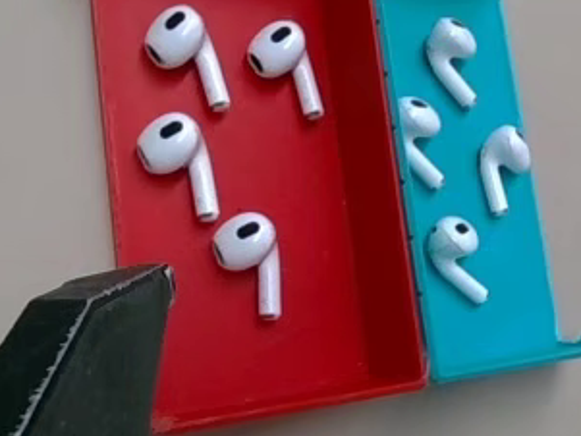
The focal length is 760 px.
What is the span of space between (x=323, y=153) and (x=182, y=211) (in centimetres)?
4.8

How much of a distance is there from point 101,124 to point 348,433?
112 millimetres

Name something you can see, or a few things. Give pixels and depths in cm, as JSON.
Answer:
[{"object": "earbuds", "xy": [211, 76], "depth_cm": 22.4}]

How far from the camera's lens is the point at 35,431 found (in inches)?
2.50

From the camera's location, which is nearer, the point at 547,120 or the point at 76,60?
the point at 76,60

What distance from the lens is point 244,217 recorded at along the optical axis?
21.6cm

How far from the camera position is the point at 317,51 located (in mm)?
243

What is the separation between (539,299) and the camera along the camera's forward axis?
25.4 centimetres

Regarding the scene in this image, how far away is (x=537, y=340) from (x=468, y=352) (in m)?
0.029

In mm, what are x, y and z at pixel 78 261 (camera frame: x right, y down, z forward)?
(-56, 12, 206)

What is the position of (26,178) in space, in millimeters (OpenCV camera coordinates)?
(-69, -10, 207)

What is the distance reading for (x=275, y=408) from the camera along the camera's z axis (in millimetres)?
184

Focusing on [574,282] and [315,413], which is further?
[574,282]

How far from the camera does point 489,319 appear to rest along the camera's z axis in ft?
0.806

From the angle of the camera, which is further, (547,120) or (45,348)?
(547,120)

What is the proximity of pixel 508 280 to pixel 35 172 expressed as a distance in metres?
0.151

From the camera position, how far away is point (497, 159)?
256 mm

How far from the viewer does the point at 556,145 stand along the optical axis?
274 mm
